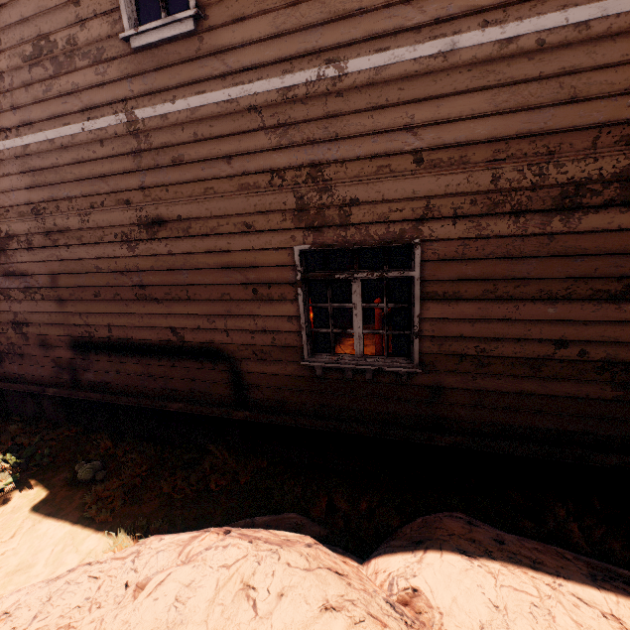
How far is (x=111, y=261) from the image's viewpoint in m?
4.67

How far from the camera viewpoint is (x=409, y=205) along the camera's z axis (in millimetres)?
3276

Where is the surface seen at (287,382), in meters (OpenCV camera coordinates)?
(-0.38, 0.93, 4.39)

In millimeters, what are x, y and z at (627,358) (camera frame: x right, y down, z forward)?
(3054, 423, 3106)

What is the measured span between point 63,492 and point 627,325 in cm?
746

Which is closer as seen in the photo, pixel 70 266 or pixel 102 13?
pixel 102 13

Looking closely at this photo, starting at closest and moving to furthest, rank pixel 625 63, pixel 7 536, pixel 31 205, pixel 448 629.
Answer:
pixel 448 629 → pixel 625 63 → pixel 7 536 → pixel 31 205

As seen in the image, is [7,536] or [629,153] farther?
[7,536]

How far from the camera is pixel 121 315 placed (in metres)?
4.95

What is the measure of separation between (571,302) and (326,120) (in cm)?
305

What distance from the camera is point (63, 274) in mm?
5052

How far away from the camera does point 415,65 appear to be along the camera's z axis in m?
2.90

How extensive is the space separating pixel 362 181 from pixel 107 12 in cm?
350

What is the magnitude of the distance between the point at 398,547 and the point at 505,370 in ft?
6.87

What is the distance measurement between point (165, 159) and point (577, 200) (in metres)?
4.44

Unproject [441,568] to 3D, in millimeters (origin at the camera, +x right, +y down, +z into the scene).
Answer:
(1013, 2021, 2536)

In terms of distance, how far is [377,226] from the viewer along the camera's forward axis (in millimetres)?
3432

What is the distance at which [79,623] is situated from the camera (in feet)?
7.04

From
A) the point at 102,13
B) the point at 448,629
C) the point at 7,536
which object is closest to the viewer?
the point at 448,629

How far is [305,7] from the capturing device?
3.02 metres

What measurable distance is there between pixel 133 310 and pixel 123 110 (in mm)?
2637

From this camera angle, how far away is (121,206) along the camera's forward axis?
4337mm

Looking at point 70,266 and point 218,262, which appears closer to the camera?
point 218,262
